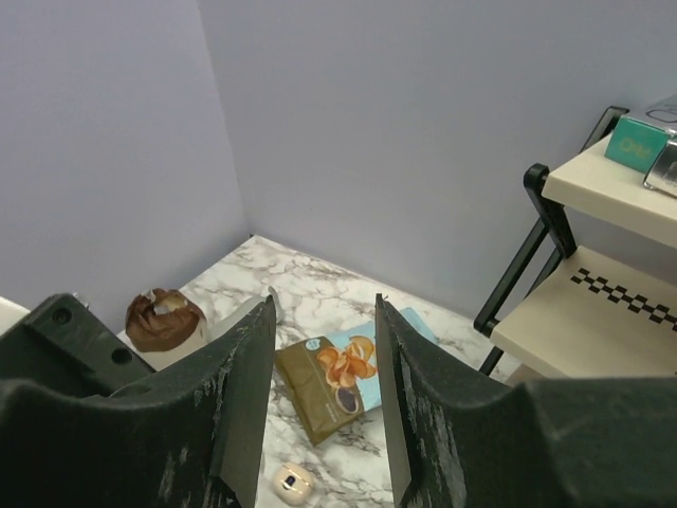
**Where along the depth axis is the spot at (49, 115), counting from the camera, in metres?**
Approximately 0.628 m

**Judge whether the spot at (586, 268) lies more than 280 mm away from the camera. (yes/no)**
Yes

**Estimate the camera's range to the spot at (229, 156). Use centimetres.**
Approximately 95.8 cm

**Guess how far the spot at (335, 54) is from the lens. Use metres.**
Approximately 0.683 m

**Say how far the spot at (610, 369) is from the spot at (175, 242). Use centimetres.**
Approximately 81.6 cm

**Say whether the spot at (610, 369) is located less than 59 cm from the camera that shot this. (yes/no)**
Yes

